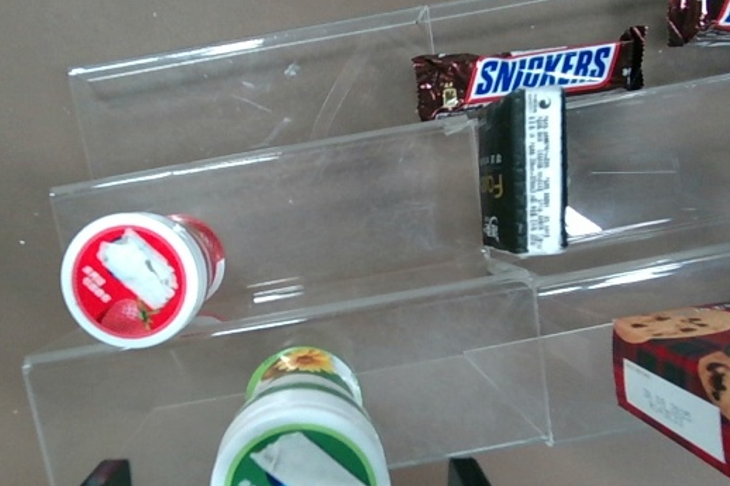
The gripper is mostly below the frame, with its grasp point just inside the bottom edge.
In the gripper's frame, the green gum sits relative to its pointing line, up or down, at 0.6 cm down.
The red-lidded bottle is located 10.1 cm from the end effector's fingertips.
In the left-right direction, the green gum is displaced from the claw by 0.2 cm to the right.
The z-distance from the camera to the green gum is 15.7 cm.
